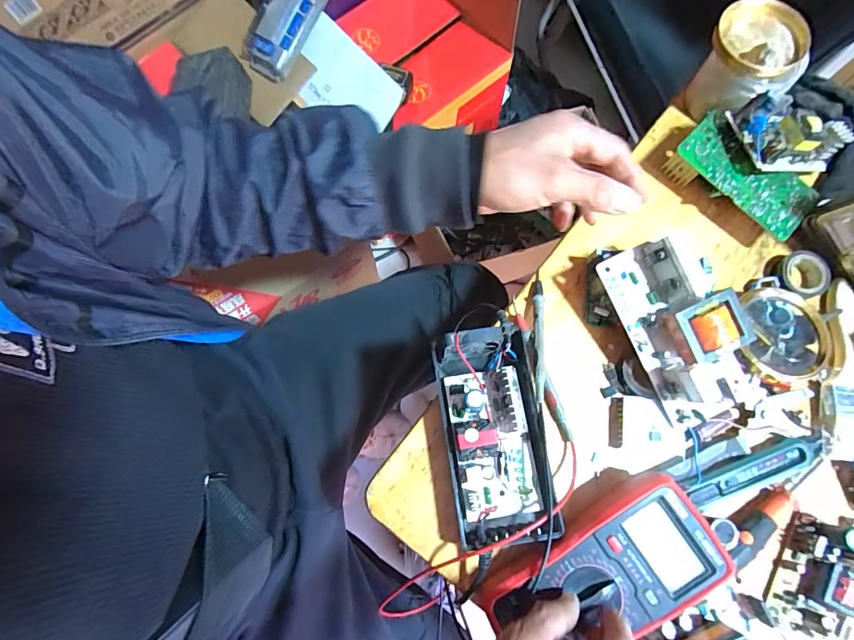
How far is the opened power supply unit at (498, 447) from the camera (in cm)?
37.0
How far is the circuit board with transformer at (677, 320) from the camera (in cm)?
37.5
